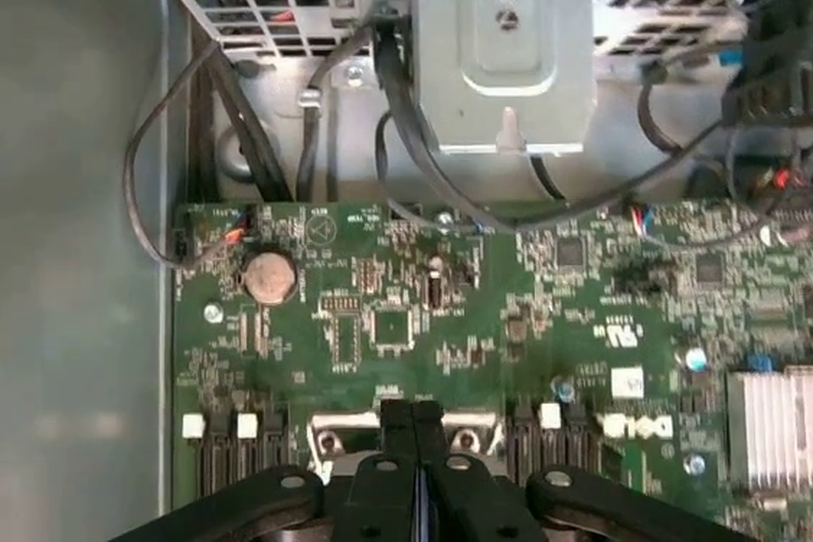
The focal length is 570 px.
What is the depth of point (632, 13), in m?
0.20
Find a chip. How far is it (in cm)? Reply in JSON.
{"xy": [571, 247], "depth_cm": 23.5}
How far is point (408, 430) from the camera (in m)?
0.13
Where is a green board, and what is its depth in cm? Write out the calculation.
Position in the image: (472, 322)
Edges: (173, 354), (726, 379)
Span in pixels = sqrt((726 - 173)**2 + (379 - 354)**2) = 554 px
Real span ~ 22.6 cm
Depth = focal length * real span / span in pixels = 570 * 22.6 / 554 = 23.3 cm
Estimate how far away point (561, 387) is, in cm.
22.5
